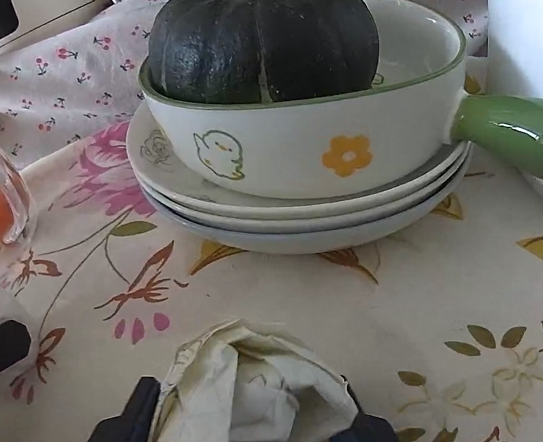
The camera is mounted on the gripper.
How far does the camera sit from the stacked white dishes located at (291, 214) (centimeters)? I'd say 13.1 cm.
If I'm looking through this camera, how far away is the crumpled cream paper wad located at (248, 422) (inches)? Maybe 3.0 in.
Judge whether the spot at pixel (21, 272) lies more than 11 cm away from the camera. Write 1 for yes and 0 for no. 1
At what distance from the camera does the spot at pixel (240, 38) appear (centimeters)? Maybe 12.1 cm.
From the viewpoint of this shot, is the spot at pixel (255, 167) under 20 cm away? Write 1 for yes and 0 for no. 1
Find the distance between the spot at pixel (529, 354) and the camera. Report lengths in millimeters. Approximately 112 mm.
